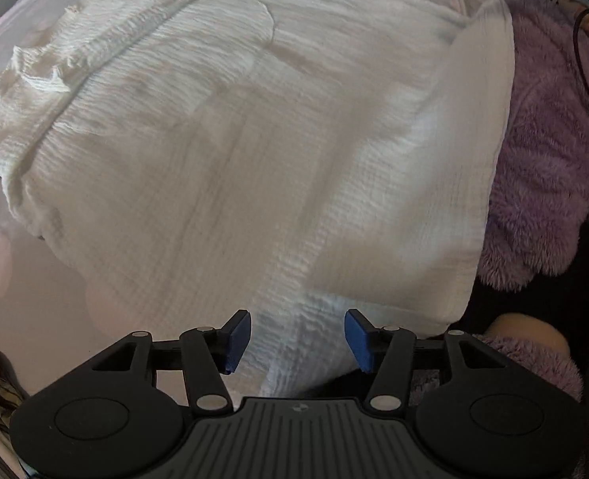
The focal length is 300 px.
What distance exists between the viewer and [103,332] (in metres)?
0.174

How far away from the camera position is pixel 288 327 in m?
0.172

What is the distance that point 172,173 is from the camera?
197 mm

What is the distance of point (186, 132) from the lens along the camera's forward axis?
0.669 ft

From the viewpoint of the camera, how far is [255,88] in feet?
0.699

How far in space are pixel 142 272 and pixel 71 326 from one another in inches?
3.28

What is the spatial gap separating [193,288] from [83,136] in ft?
0.573

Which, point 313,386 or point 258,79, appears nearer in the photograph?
point 313,386

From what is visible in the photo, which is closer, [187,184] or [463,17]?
[187,184]

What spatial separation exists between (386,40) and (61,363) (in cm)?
41.2

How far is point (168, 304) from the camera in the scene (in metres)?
0.181

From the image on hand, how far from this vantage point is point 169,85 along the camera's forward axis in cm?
21.3

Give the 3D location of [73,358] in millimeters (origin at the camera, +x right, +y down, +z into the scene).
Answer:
(-174, 92, 169)

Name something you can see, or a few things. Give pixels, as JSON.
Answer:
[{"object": "pale bed", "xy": [29, 299]}]

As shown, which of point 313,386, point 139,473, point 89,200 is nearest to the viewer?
point 139,473

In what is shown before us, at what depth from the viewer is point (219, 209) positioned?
194 mm

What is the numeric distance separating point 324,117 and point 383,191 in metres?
0.073

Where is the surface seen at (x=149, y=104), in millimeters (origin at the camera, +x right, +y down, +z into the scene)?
(-123, -115, 209)
